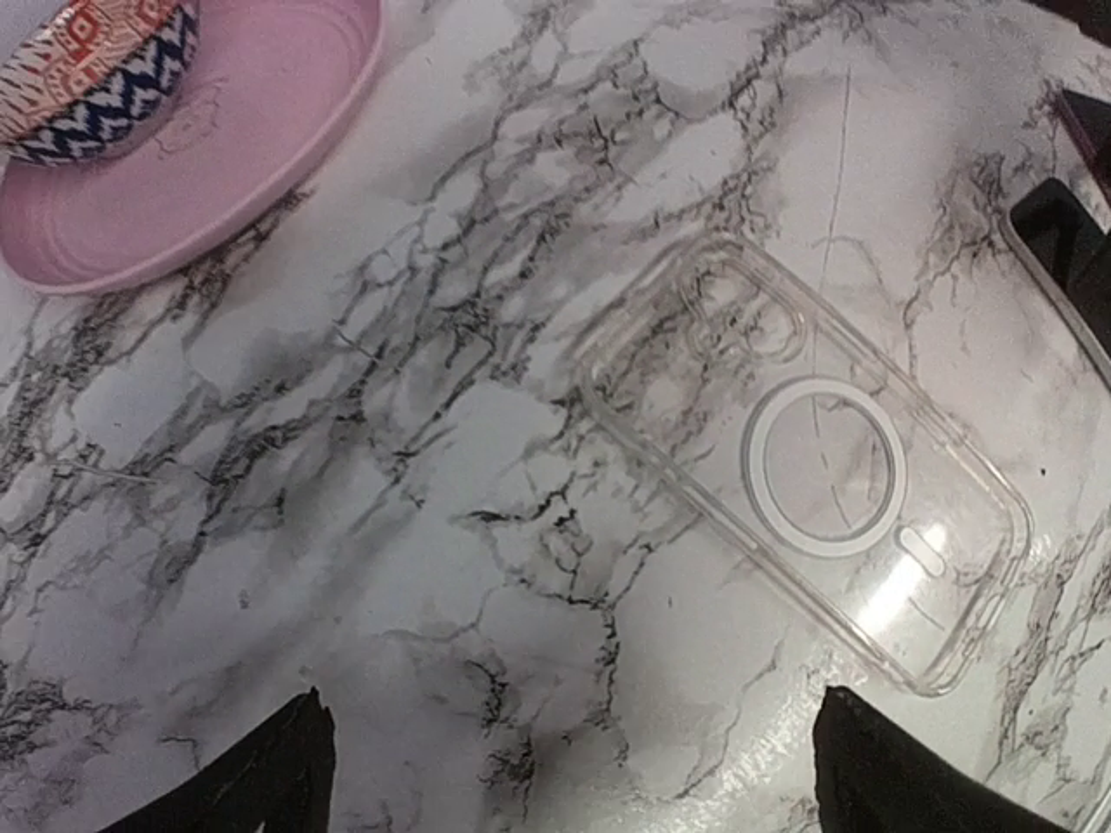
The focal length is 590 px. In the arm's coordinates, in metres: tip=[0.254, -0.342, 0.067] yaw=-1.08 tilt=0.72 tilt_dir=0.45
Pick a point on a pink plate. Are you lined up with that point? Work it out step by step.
Pink plate: at (280, 78)
Spot straight below the gripper: (565, 686)
Gap right in the picture ≈ -0.121 m
Gap up in the picture ≈ 0.229 m
Picture right, in the arm's axes = (cos(yaw), sin(yaw)) = (cos(-1.08), sin(-1.08)) = (0.471, -0.882)
Picture up, in the arm's axes = (-sin(yaw), cos(yaw)) = (0.882, 0.471)
Move = gap right · picture right + gap up · picture up = -0.121 · (0.471, -0.882) + 0.229 · (0.882, 0.471) = (0.145, 0.215) m
Goal = tip + move = (0.254, -0.342) + (0.145, 0.215) = (0.399, -0.127) m
Distance to move = √(0.145² + 0.215²) = 0.259 m
Lined up (within 0.02 m)? 0.259 ≥ 0.02, so no
